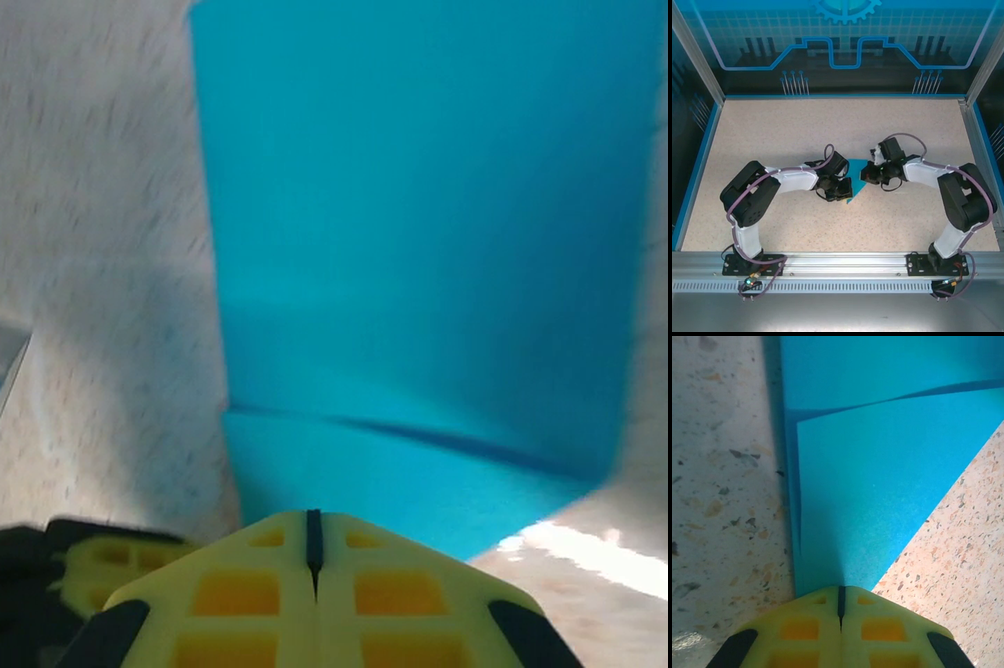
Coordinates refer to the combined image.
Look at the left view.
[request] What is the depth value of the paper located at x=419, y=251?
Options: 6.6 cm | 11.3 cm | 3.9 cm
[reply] 11.3 cm
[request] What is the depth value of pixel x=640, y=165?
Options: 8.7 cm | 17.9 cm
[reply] 8.7 cm
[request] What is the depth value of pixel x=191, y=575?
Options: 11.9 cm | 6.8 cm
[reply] 6.8 cm
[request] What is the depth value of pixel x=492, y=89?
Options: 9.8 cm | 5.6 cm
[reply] 9.8 cm
